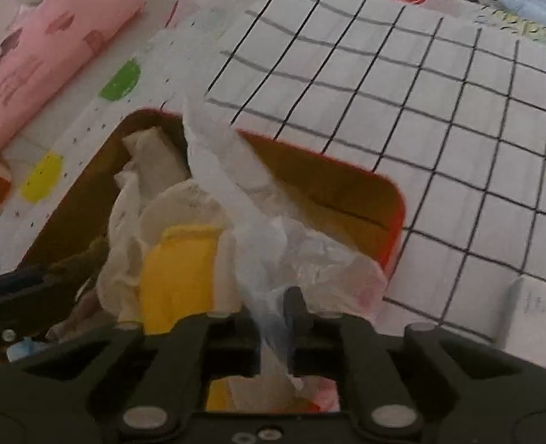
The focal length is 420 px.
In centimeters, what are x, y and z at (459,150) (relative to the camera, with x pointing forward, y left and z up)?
(27.3, -13.2, 4.9)

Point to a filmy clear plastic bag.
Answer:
(281, 242)

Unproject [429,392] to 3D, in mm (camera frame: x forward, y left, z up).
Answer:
(73, -30, -33)

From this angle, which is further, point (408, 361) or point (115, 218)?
point (115, 218)

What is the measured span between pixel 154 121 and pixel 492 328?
244 mm

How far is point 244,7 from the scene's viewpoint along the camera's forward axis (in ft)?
1.313

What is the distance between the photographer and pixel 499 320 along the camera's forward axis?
0.215 metres

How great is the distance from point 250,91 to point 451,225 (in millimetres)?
191

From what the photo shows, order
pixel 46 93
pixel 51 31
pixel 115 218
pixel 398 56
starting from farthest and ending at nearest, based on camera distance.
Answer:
1. pixel 51 31
2. pixel 46 93
3. pixel 398 56
4. pixel 115 218

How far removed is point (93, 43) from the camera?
0.395 meters

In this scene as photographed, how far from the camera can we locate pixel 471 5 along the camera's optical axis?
350mm

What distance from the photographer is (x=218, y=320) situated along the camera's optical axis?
0.098m

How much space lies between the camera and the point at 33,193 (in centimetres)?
32.4

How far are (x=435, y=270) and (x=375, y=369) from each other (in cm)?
18.1

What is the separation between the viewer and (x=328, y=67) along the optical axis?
33.1cm

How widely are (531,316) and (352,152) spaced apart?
162 mm

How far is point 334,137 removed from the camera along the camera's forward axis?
298 millimetres

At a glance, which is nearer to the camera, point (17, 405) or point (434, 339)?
point (17, 405)
